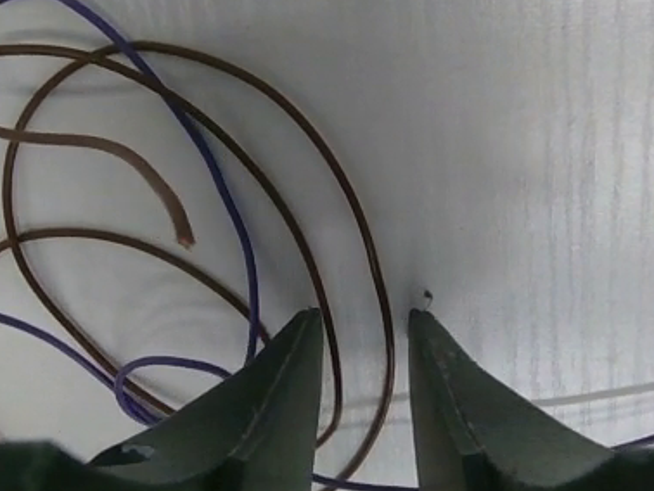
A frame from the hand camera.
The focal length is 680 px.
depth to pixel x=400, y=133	13.0 cm
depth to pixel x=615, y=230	13.2 cm
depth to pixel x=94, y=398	17.3 cm
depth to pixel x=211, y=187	14.1 cm
